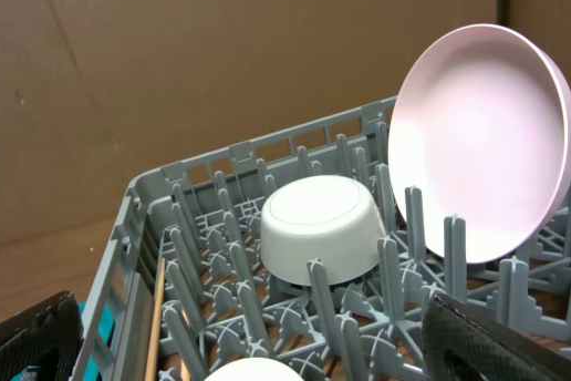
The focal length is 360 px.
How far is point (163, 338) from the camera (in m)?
0.33
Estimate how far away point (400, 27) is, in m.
0.55
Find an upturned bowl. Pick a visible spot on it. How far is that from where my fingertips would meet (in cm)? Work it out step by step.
Where the fingertips would meet: pixel (249, 312), depth ≈ 9.5 cm
Upturned bowl: pixel (320, 226), depth ≈ 27.8 cm
Forward = object depth - fingertip depth = 27.8 - 9.5 = 18.3 cm
Right of the fingertips ≈ 5.5 cm
Down from the fingertips ≈ 0.1 cm
Total distance = sqrt(forward^2 + right^2 + down^2) = sqrt(18.3^2 + 5.5^2 + 0.1^2) = 19.1 cm
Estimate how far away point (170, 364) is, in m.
0.31
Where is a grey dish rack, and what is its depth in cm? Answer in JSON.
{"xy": [138, 204], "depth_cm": 43.9}
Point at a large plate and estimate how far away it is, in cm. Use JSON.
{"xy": [480, 143], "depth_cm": 29.2}
